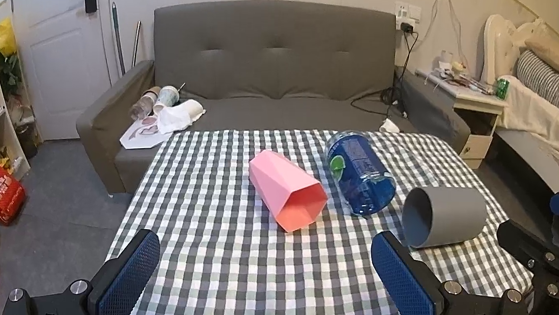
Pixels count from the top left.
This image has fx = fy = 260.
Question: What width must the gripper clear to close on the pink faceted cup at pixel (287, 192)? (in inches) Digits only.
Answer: 2.3

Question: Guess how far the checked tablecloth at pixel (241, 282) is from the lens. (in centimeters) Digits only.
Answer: 23.3

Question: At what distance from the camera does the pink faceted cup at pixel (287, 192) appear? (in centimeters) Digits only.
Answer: 26.0

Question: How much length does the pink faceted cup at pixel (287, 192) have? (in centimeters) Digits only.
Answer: 10.9

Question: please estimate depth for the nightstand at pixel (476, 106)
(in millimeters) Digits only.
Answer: 942

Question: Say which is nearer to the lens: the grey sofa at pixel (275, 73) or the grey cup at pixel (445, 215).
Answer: grey cup

